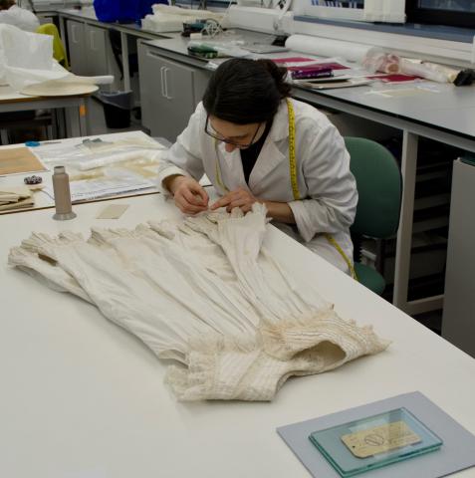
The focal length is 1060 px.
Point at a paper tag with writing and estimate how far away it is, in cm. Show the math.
Pixel: (379, 439)
Edge pixels: (347, 445), (416, 434)
Size in the image = √((416 − 347)² + (445 − 434)²) = 70 px
Physical size ≈ 12.0 cm
Distance = focal length × physical size ÷ size in the image = 1060 × 12.0 ÷ 70 = 181.7 cm
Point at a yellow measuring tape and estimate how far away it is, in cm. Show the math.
Pixel: (297, 186)
Edge pixels: (287, 99), (355, 278)
Size in the image = √((355 − 287)² + (278 − 99)²) = 191 px
Physical size ≈ 48.6 cm
Distance = focal length × physical size ÷ size in the image = 1060 × 48.6 ÷ 191 = 269.7 cm
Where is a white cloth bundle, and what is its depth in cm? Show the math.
Pixel: (203, 301)
Edge pixels: (24, 241), (376, 352)
Size in the image = √((376 − 24)² + (352 − 241)²) = 369 px
Physical size ≈ 73.5 cm
Distance = focal length × physical size ÷ size in the image = 1060 × 73.5 ÷ 369 = 211.1 cm
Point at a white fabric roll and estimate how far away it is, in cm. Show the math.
Pixel: (328, 47)
Edge pixels: (286, 41), (367, 52)
Size in the image = √((367 − 286)² + (52 − 41)²) = 82 px
Physical size ≈ 35.4 cm
Distance = focal length × physical size ÷ size in the image = 1060 × 35.4 ÷ 82 = 457.6 cm
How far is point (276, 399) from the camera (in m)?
1.895
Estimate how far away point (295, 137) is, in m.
2.649
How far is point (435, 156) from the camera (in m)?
3.475
